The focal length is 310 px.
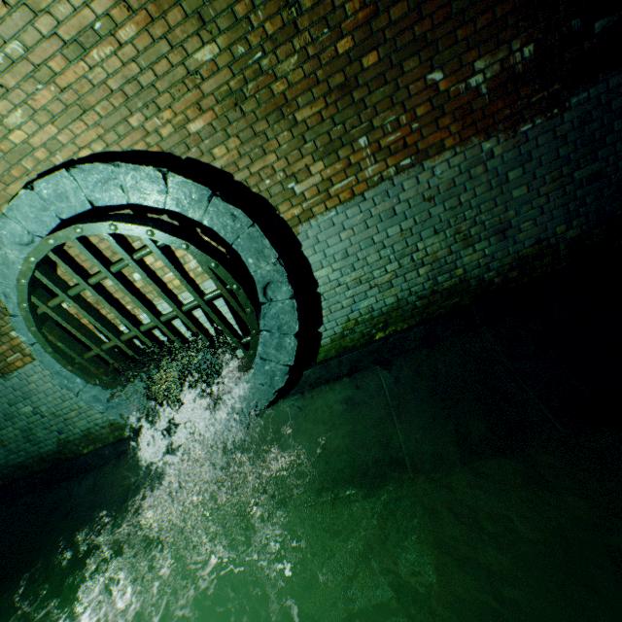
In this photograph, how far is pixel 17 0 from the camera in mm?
2010

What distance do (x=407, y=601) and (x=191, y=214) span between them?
359 centimetres

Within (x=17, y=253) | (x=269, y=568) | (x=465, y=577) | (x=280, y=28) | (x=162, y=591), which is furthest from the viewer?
(x=17, y=253)

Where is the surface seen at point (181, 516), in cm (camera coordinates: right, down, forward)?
(-150, 237, 359)

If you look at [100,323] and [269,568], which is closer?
[269,568]

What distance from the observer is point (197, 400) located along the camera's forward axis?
168 inches

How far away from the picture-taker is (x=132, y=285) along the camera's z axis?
11.0 ft

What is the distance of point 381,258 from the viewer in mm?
3475

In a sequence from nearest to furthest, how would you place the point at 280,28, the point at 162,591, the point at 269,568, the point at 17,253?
the point at 280,28 → the point at 269,568 → the point at 162,591 → the point at 17,253

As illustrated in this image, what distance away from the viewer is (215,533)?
3.23 meters

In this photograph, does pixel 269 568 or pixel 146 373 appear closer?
pixel 269 568

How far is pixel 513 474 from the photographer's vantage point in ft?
8.13

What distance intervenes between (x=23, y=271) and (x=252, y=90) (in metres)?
2.78

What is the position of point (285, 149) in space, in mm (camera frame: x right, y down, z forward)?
(-252, -1584, 3045)

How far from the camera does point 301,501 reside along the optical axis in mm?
3031

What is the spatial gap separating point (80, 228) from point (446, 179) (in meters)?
3.51

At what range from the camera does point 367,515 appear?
108 inches

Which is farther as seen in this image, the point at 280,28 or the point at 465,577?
the point at 280,28

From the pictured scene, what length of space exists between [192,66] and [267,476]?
4006mm

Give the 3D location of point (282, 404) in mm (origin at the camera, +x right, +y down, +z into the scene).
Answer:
(-374, 1224, 4059)

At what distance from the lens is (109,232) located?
285 cm

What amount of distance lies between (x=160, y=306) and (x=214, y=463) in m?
2.11

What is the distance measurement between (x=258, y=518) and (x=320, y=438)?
0.99 metres
